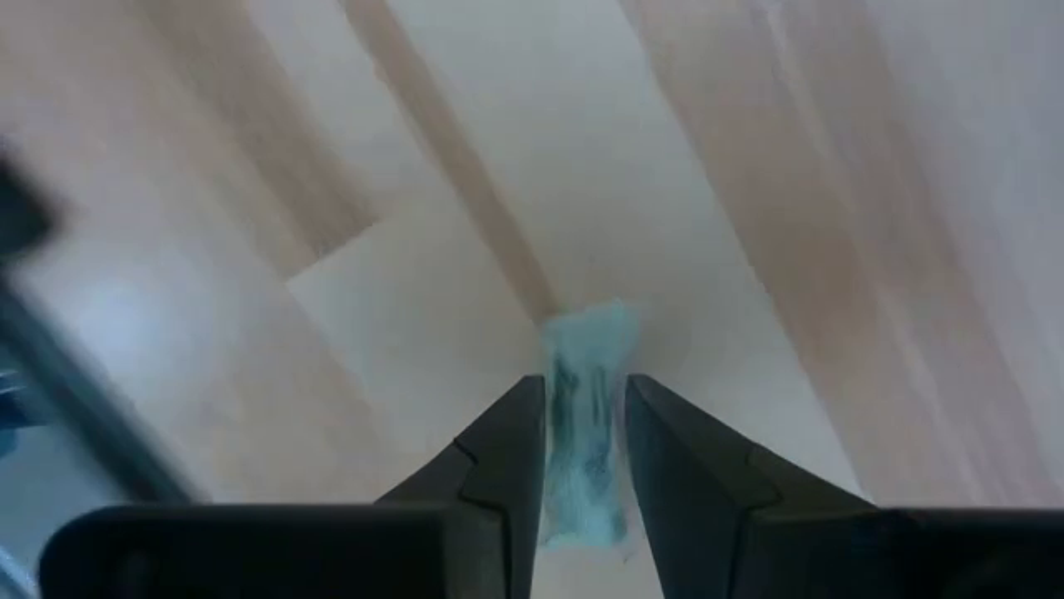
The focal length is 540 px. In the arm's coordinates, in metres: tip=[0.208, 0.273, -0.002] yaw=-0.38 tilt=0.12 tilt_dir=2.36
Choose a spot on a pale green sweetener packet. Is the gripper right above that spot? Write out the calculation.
Pale green sweetener packet: at (584, 436)
Where the gripper would land: (587, 377)
Offset right in the picture ≈ -0.001 m
Offset up in the picture ≈ -0.014 m
Picture right, in the arm's axes = (cos(yaw), sin(yaw)) = (cos(-0.38), sin(-0.38)) = (0.929, -0.371)
Picture up, in the arm's axes = (-sin(yaw), cos(yaw)) = (0.371, 0.929)
Move = offset right · picture right + offset up · picture up = -0.001 · (0.929, -0.371) + (-0.014) · (0.371, 0.929) = (-0.006, -0.013) m
Goal = tip + move = (0.208, 0.273) + (-0.006, -0.013) = (0.202, 0.260) m
Distance to move = √((-0.006)² + (-0.013)²) = 0.014 m
Lined up (within 0.02 m)? 0.014 < 0.02, so yes
